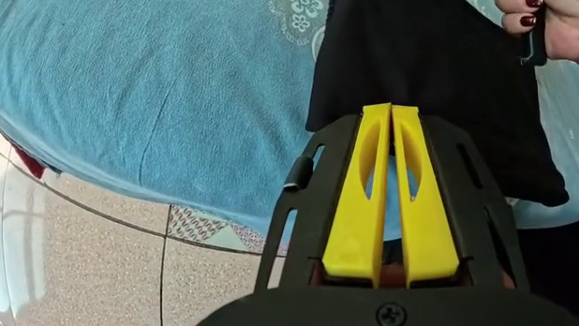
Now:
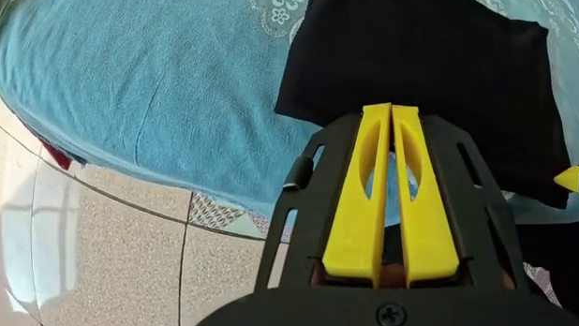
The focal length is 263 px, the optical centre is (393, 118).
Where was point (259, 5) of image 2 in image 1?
[279, 9]
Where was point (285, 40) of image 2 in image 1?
[308, 49]
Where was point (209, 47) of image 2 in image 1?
[227, 52]
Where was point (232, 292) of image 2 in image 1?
[216, 308]
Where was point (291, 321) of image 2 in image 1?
on the gripper
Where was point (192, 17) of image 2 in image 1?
[205, 16]
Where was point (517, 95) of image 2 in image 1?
[515, 108]
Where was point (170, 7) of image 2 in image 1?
[178, 4]
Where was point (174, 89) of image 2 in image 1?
[189, 98]
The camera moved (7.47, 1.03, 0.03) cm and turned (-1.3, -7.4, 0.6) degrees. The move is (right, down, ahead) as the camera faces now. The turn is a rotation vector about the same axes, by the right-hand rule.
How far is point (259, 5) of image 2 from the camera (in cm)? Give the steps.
Match in image 1: (279, 9)
Lens distortion: too large to triangulate
Depth ≈ 31.1 cm
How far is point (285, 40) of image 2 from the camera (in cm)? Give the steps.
Match in image 1: (308, 49)
Lens distortion: too large to triangulate
Depth ≈ 31.4 cm
